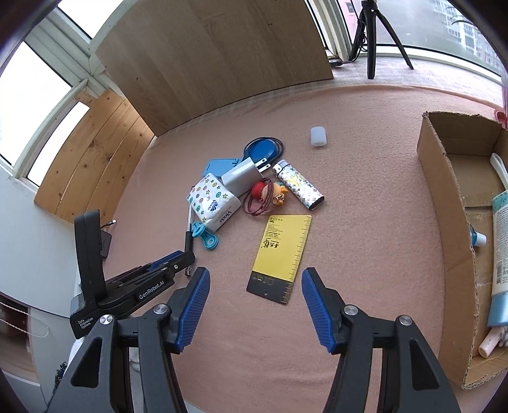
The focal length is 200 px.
The longest side of the yellow ruler card is approximately 95 millimetres.
The patterned lighter @ (298, 186) lies at a distance from the yellow ruler card @ (281, 255) of about 81 millimetres.
The range from the camera to the patterned lighter is 220 millimetres.
